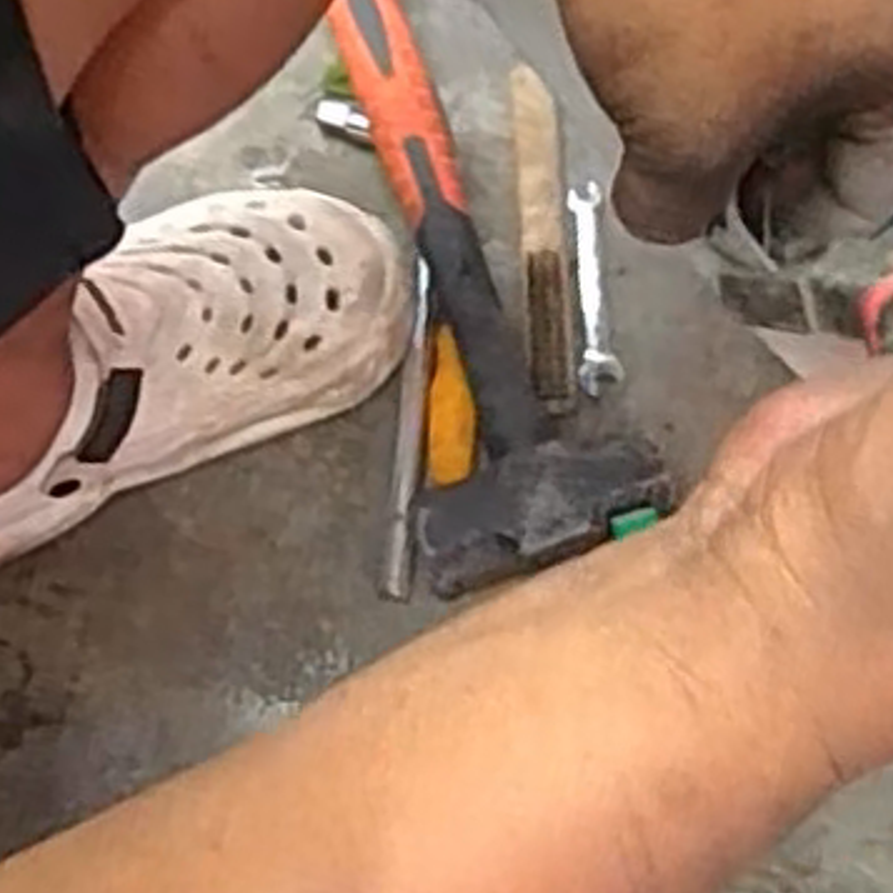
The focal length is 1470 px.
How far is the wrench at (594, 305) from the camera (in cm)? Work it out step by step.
Edges: (588, 182), (601, 397)
Real size across the view ~ 11.2 cm
Size in the image = sqrt((601 - 588)**2 + (397 - 182)**2) = 215 px
Depth = focal length * real size / size in the image = 1470 * 11.2 / 215 = 76.6 cm
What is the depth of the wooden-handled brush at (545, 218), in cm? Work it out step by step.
Edges: (532, 71), (553, 411)
Real size across the view ~ 17.8 cm
Size in the image = sqrt((553 - 532)**2 + (411 - 71)**2) = 341 px
Depth = focal length * real size / size in the image = 1470 * 17.8 / 341 = 76.7 cm
